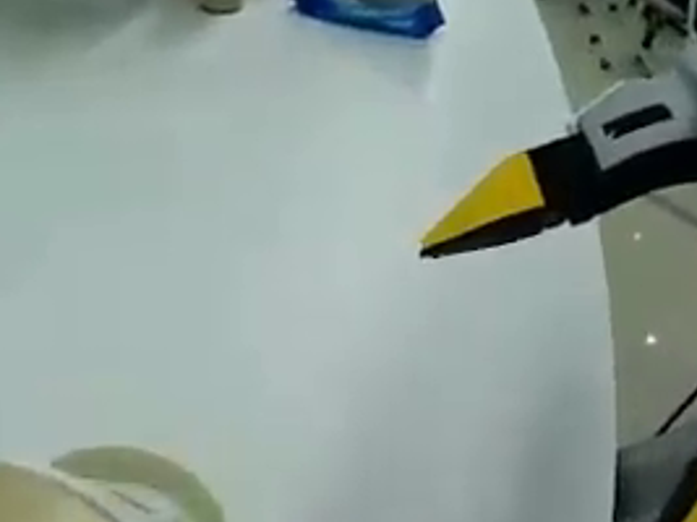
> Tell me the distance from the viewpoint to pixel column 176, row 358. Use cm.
Maybe 30.6 centimetres.
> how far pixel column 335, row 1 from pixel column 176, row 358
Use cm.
It's about 48.9 centimetres.
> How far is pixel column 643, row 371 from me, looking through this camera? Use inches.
I'd say 57.8 inches.
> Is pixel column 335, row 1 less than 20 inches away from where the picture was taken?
No
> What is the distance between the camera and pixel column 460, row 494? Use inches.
That's 11.5 inches.
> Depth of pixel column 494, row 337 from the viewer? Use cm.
That's 36.9 centimetres.
